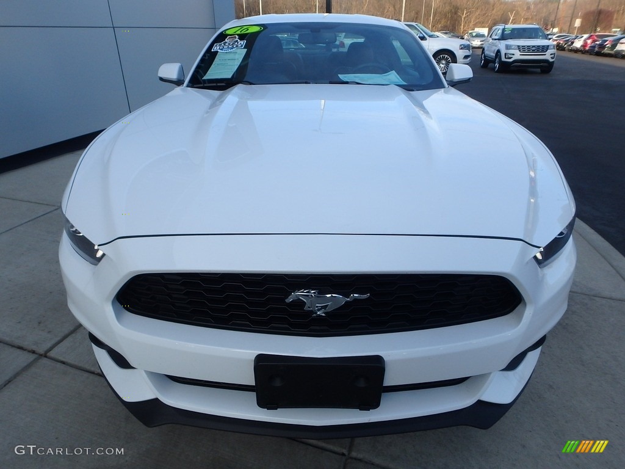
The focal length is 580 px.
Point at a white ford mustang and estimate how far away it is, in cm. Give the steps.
Location: (318, 239)
Opposite edges: (63, 236), (573, 247)
Span in the image = sqrt((573 - 63)^2 + (247 - 236)^2) = 510 px
Physical span ≈ 172.0 cm
Depth = focal length * physical span / span in the image = 580 * 172.0 / 510 = 195.6 cm
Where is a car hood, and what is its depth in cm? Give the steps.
Location: (318, 167)
Opposite edges: (78, 167), (558, 171)
Span in the image = sqrt((558 - 78)^2 + (171 - 167)^2) = 480 px
Physical span ≈ 180.4 cm
Depth = focal length * physical span / span in the image = 580 * 180.4 / 480 = 218.0 cm
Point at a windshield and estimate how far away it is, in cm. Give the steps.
Location: (316, 56)
Opposite edges: (202, 56), (431, 58)
Span in the image = sqrt((431 - 202)^2 + (58 - 56)^2) = 229 px
Physical span ≈ 139.8 cm
Depth = focal length * physical span / span in the image = 580 * 139.8 / 229 = 354.1 cm
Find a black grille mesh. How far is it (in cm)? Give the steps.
Location: (344, 319)
Opposite edges: (116, 297), (519, 301)
Span in the image = sqrt((519 - 116)^2 + (301 - 297)^2) = 403 px
Physical span ≈ 132.2 cm
Depth = focal length * physical span / span in the image = 580 * 132.2 / 403 = 190.3 cm
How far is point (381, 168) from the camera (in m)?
2.161
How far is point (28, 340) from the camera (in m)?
2.875
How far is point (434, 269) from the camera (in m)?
1.817
